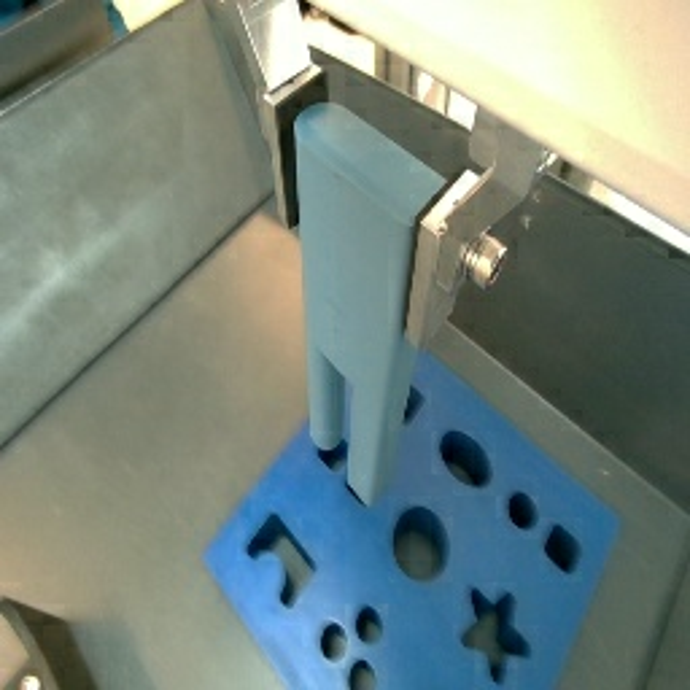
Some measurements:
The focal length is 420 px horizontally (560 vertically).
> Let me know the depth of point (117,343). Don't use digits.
Nineteen inches.
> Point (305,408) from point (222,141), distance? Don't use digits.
Eleven inches.
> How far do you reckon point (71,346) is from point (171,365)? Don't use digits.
Four inches.
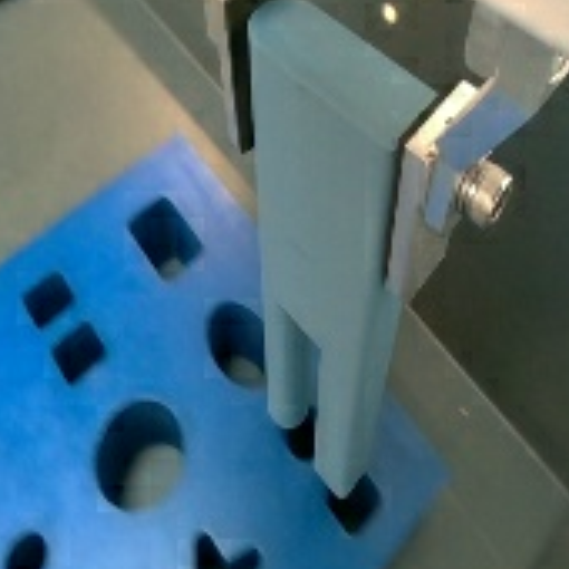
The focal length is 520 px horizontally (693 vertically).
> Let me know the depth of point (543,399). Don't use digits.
Twelve inches.
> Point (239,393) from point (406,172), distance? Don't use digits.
Seven inches.
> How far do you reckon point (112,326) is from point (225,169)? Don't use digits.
Six inches.
